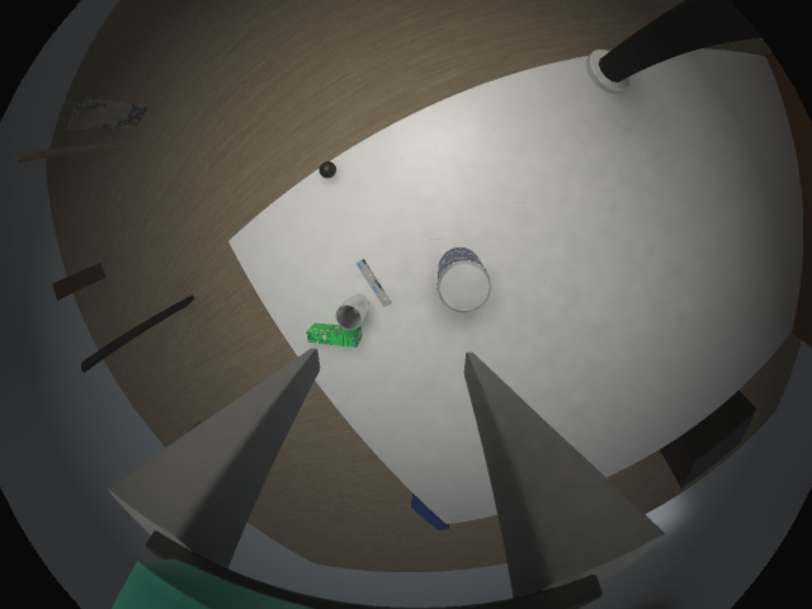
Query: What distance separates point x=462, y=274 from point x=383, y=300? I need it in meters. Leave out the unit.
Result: 0.183
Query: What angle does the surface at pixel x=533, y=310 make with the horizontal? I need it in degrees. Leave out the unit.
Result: 0
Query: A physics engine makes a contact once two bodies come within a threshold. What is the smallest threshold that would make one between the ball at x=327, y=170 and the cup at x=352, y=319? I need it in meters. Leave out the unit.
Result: 0.210
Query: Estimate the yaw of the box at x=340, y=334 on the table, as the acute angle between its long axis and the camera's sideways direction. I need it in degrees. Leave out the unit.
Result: 1
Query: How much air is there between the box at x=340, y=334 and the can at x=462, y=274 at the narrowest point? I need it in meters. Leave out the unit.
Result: 0.180
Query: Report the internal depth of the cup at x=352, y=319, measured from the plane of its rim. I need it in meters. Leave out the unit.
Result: 0.065
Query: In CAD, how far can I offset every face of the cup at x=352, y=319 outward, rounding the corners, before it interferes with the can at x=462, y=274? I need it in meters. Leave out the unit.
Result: 0.133
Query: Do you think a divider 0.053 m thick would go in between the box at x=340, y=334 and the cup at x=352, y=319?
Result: no
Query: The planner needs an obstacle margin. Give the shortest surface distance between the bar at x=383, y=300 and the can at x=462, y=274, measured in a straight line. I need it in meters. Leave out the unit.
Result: 0.100
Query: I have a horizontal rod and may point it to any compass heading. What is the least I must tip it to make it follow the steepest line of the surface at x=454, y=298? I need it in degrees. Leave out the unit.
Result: 1
